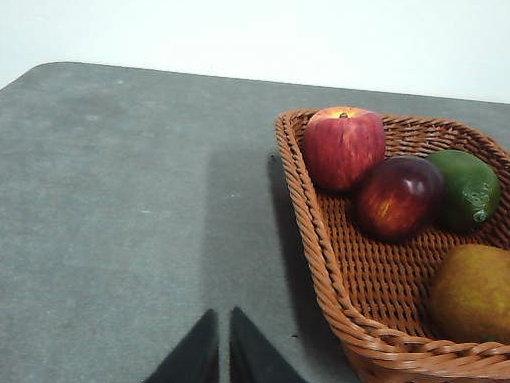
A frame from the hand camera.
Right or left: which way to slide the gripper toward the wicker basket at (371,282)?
Right, no doubt.
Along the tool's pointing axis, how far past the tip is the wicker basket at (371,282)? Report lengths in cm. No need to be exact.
17 centimeters forward.
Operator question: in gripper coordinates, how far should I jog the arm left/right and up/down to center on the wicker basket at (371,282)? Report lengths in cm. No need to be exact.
Shift 10 centimeters right and 8 centimeters down.
